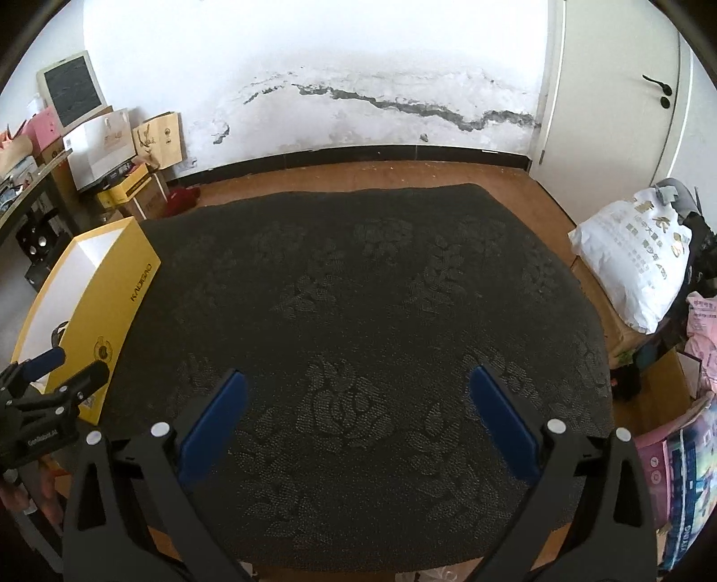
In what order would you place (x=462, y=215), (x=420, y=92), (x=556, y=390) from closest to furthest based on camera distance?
1. (x=556, y=390)
2. (x=462, y=215)
3. (x=420, y=92)

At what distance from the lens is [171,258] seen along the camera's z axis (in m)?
0.40

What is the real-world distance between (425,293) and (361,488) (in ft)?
0.76

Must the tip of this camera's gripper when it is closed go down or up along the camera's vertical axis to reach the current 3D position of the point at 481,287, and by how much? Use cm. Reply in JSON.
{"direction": "up", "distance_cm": 4.4}

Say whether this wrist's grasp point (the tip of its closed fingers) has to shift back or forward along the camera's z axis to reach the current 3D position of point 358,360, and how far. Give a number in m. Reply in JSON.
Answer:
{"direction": "forward", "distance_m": 0.153}

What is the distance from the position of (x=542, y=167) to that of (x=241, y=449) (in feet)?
6.32

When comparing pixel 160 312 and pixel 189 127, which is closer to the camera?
pixel 160 312

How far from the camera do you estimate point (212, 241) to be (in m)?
0.42

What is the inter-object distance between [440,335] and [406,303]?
58 millimetres

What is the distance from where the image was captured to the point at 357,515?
182 millimetres

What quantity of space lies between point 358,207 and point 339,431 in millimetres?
355

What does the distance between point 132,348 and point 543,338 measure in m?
0.56

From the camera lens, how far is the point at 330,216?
441 mm

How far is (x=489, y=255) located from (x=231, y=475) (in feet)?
1.40

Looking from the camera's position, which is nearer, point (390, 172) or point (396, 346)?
point (396, 346)

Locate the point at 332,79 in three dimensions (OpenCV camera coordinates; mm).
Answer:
(-151, -1150, 1136)

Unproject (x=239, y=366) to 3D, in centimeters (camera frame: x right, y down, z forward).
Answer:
(-13.5, 8.2, 28.0)

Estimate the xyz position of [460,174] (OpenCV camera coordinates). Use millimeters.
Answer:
(585, -697, 1430)

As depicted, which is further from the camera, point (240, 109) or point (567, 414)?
point (240, 109)

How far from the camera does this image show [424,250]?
0.38m

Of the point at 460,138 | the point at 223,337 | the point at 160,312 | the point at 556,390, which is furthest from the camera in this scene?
the point at 460,138

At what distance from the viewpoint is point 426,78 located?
1132mm

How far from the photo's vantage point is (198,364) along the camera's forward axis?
280 mm

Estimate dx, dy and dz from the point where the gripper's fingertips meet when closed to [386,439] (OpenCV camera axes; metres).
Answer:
(0.023, 0.099, 0.099)

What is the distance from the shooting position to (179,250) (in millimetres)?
417

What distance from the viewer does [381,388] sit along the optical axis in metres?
0.26

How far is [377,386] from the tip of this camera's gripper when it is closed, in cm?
14.6
